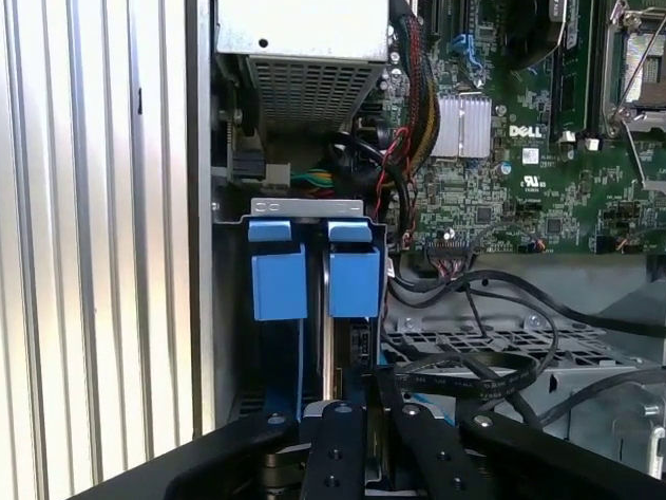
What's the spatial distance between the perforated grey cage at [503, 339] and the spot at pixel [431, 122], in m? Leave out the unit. 0.168
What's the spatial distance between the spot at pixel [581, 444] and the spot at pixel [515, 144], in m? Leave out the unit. 0.207
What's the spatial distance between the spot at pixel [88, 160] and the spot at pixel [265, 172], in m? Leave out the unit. 0.183
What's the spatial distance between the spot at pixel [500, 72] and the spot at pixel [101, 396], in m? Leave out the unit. 0.381
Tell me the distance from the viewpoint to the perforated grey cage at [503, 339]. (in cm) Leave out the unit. 30.4
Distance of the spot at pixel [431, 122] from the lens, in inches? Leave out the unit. 9.4
